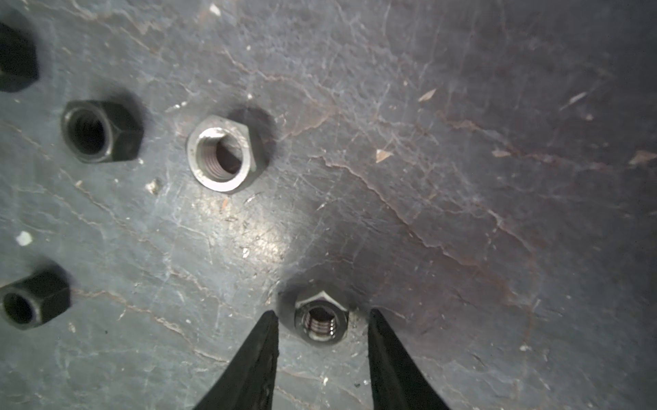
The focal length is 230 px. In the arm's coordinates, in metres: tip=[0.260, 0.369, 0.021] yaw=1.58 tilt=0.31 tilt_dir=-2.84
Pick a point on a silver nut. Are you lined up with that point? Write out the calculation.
Silver nut: pixel (224, 154)
Spot straight below the gripper: (320, 326)
Error right in the picture ≈ -0.038 m
Error up in the picture ≈ 0.066 m
Picture right, in the arm's axes = (cos(yaw), sin(yaw)) = (cos(1.58), sin(1.58)) = (-0.009, 1.000)
Picture up, in the arm's axes = (-sin(yaw), cos(yaw)) = (-1.000, -0.009)
Move = error right * picture right + error up * picture up = -0.038 * (-0.009, 1.000) + 0.066 * (-1.000, -0.009) = (-0.066, -0.039) m
New position = tip + move = (0.260, 0.369) + (-0.066, -0.039) = (0.194, 0.330) m
Length of the move = sqrt((-0.066)^2 + (-0.039)^2) = 0.077 m
Lined up (within 0.02 m)? 0.077 >= 0.02, so no
